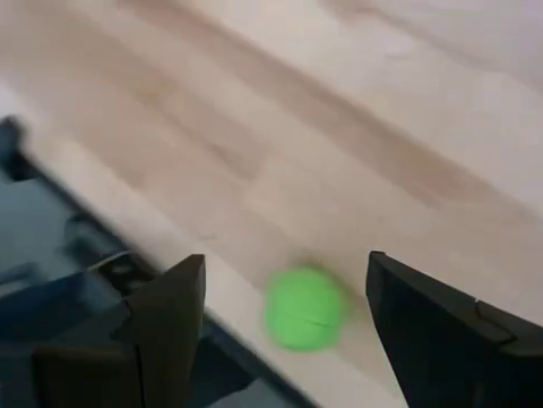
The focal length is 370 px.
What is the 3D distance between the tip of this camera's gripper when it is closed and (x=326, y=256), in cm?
13.7

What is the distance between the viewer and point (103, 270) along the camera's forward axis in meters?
0.263

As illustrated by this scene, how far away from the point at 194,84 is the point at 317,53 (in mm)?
89

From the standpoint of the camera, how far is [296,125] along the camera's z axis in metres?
0.232

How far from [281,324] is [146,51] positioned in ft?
0.698

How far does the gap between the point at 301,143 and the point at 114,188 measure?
0.549 feet

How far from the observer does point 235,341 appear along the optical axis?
0.284 metres

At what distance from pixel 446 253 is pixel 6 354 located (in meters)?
0.220

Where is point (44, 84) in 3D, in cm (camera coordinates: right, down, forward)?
(-20.1, -10.6, 31.0)

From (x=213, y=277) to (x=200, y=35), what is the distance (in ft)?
0.568

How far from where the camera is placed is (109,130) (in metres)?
0.291

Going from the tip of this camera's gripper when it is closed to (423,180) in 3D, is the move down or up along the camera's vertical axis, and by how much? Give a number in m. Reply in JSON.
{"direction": "up", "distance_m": 0.032}

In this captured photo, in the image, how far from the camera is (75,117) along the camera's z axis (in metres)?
0.303

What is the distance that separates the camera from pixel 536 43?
182 mm

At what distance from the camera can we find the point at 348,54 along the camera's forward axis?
213 mm

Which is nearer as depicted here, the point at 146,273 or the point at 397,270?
the point at 397,270

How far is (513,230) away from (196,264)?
18.1cm

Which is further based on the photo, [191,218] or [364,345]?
[191,218]

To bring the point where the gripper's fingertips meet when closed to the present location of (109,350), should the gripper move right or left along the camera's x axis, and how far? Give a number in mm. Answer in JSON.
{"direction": "left", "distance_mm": 27}

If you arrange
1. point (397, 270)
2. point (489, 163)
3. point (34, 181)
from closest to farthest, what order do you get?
point (397, 270)
point (489, 163)
point (34, 181)

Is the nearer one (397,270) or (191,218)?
(397,270)

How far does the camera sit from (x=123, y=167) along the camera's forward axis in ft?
0.961

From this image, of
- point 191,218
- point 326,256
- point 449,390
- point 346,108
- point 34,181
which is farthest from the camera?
point 34,181

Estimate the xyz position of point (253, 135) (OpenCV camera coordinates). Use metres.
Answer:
(-0.012, -0.046, 0.244)

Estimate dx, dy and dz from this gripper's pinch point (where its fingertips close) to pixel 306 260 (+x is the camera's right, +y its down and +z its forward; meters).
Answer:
(0.019, 0.018, 0.138)

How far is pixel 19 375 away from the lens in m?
0.034

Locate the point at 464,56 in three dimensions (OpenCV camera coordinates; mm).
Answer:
(98, -75, 193)
